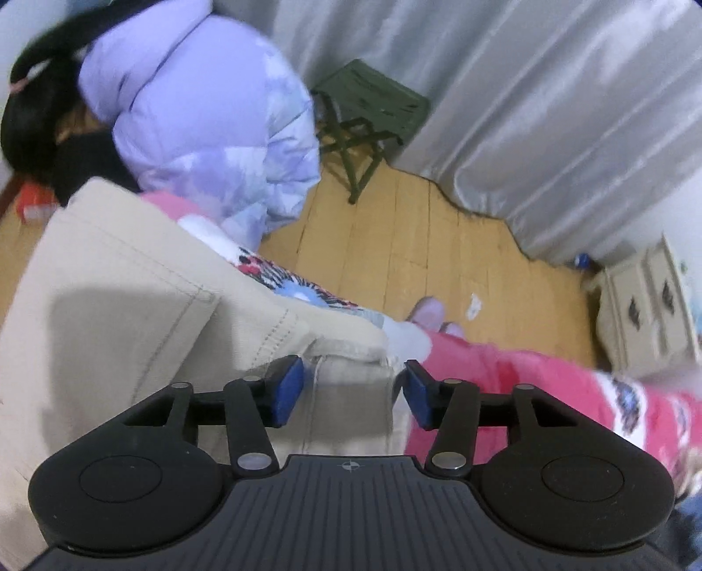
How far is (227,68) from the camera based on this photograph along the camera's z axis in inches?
13.59

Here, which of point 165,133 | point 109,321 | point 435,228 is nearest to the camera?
point 109,321

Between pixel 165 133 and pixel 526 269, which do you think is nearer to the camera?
pixel 165 133

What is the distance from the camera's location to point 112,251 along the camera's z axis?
12.1 cm

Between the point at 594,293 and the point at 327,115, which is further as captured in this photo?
the point at 594,293

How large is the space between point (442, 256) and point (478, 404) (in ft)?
3.234

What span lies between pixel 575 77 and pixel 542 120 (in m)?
0.192

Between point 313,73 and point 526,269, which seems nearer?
point 313,73

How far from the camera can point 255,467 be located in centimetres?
6.0

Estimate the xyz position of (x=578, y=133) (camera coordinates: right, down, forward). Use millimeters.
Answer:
(735, -517, 793)

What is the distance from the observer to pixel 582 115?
725mm

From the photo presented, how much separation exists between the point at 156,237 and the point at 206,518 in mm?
127

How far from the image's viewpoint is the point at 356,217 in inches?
37.23

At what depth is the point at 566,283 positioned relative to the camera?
1293 mm

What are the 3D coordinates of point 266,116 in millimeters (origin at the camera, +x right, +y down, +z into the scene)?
(-118, -245, 403)

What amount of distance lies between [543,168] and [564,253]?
424 mm

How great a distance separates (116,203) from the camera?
13.0 cm

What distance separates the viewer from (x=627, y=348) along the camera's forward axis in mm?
1011

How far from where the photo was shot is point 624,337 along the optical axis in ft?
3.414

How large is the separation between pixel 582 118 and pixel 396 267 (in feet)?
2.556

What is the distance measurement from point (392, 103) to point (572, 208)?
76.5 centimetres

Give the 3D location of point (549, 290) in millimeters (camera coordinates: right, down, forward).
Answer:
(832, -13, 1216)

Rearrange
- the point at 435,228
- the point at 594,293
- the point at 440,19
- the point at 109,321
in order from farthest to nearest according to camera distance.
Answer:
the point at 594,293 > the point at 435,228 > the point at 440,19 > the point at 109,321
